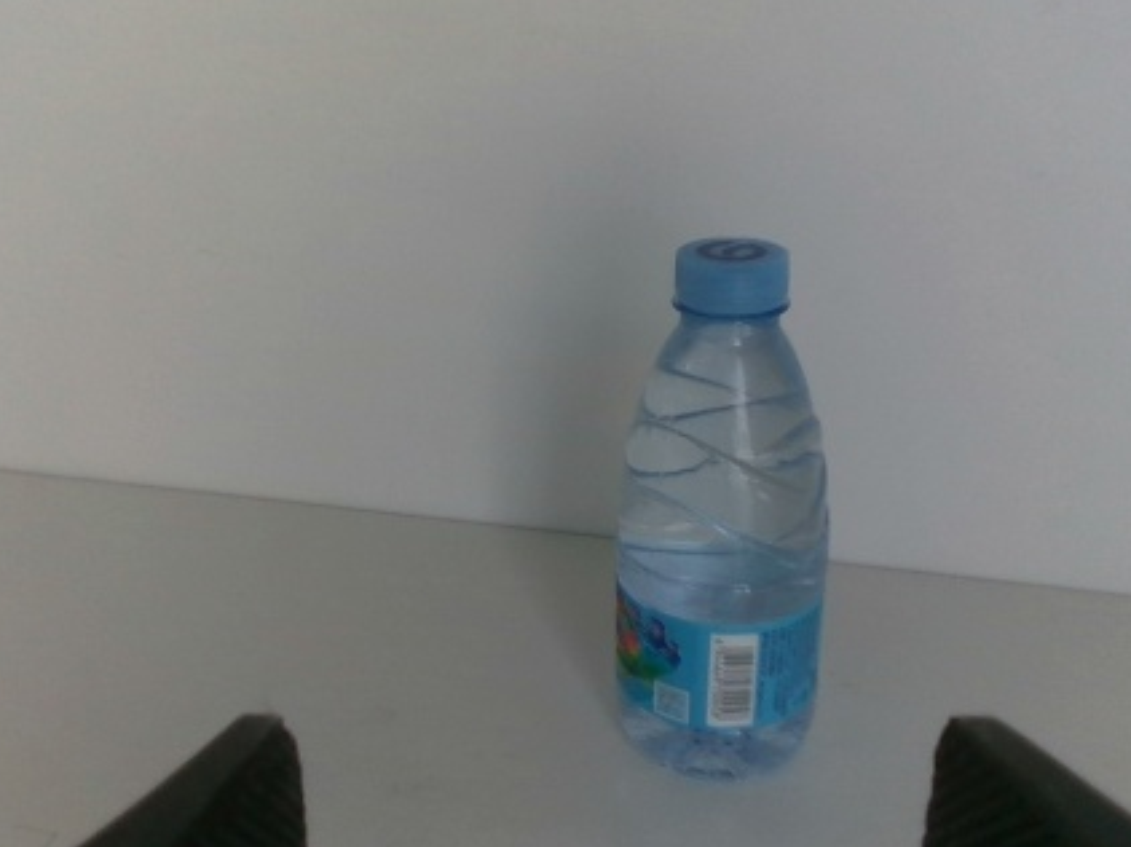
check: width of the bottle at (724, 515) < 10 cm? Answer: yes
Guess the length of the bottle at (724, 515). Report lengths in centimeters. Answer: 16.6 cm
I want to know how far the bottle at (724, 515) is from the camera. Report lengths in centimeters. Answer: 35.2 cm
